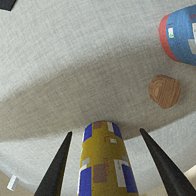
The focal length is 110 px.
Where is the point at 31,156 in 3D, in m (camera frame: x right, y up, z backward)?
(-0.139, -0.125, -0.174)

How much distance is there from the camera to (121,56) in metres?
0.109

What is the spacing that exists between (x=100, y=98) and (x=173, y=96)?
0.088 meters

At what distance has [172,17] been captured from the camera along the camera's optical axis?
0.069 metres

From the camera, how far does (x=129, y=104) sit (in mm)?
132

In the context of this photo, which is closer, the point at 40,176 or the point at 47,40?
the point at 47,40

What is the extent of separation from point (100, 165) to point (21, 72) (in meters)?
0.137

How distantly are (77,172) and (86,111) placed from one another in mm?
165

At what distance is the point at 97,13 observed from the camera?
0.089m

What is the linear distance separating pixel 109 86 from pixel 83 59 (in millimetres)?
41

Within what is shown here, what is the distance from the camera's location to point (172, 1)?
0.076 metres

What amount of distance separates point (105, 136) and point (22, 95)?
0.396 ft

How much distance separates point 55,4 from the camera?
0.265 ft

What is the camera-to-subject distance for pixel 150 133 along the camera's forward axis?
154 millimetres

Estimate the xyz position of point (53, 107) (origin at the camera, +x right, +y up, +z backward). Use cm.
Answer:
(-5.8, -1.2, -12.9)

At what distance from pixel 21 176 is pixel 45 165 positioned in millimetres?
193

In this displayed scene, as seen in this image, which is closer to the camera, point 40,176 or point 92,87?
point 92,87

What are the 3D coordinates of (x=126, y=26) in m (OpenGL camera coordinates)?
(0.032, 0.078, -0.095)

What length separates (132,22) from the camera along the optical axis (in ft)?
0.305

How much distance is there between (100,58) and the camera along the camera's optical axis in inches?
4.29
